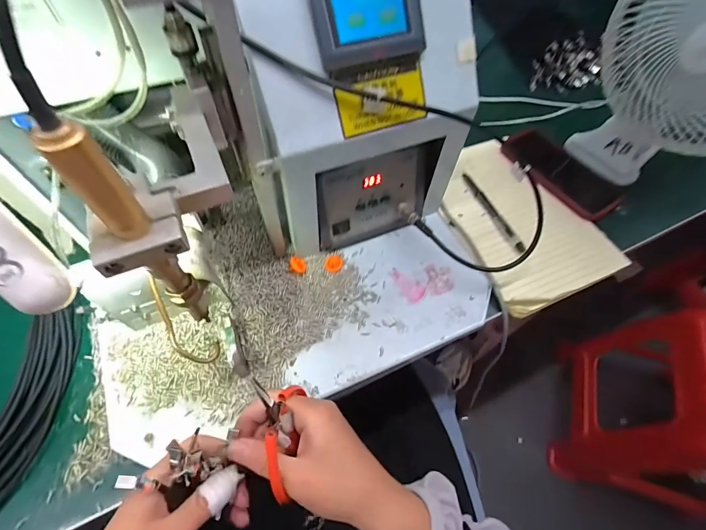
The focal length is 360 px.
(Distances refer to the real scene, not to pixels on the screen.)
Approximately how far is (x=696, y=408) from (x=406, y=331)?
68.4 cm

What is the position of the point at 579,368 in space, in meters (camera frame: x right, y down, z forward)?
(0.612, 0.280, 0.964)

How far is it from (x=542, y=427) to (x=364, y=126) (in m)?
1.098

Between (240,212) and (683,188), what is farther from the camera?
(683,188)

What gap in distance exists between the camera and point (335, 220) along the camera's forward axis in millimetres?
386

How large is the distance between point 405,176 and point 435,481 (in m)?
0.289

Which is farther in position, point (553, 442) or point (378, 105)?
point (553, 442)

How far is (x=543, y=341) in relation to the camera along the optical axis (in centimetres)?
111.9

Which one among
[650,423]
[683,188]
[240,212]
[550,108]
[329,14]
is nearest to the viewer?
[329,14]

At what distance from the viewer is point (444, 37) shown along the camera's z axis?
29.2cm

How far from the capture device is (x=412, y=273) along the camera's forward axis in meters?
0.403

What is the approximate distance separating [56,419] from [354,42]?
1.350 ft

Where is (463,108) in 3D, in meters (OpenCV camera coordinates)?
(0.099, -0.140, 0.319)

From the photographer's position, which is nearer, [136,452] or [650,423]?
[136,452]

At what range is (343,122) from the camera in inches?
11.24

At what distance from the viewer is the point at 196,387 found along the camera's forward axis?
0.329 metres

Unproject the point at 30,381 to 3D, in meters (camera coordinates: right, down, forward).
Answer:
(-0.294, 0.106, 0.325)

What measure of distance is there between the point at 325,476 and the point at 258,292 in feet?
0.632

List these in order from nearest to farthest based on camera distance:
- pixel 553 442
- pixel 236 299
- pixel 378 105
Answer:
pixel 378 105 < pixel 236 299 < pixel 553 442

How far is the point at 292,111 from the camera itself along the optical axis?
27.4 cm

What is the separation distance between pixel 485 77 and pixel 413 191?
0.365m

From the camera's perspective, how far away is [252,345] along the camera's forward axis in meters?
0.342

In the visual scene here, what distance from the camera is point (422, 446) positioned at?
53.5 cm
